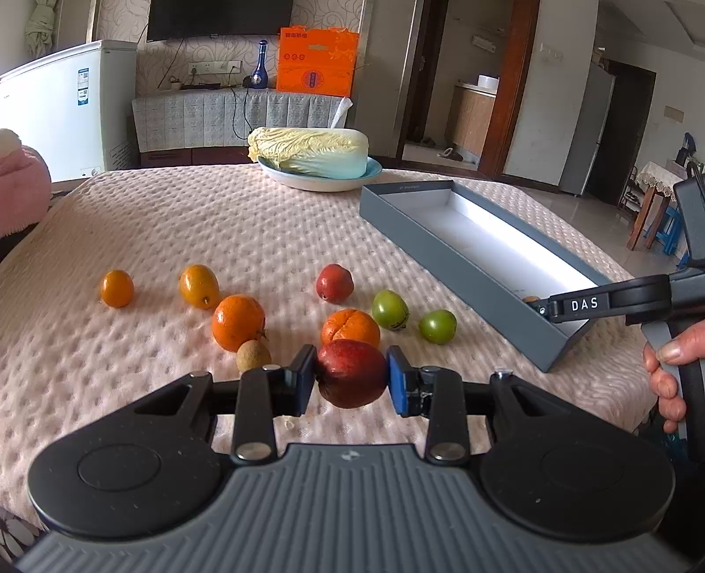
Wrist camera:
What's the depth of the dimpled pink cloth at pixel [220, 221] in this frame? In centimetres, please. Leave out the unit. 37.3
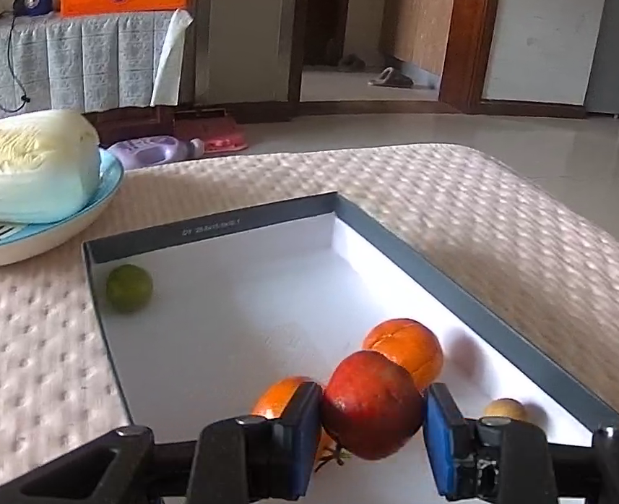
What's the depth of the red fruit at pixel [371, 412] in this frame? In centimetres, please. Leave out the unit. 13.6
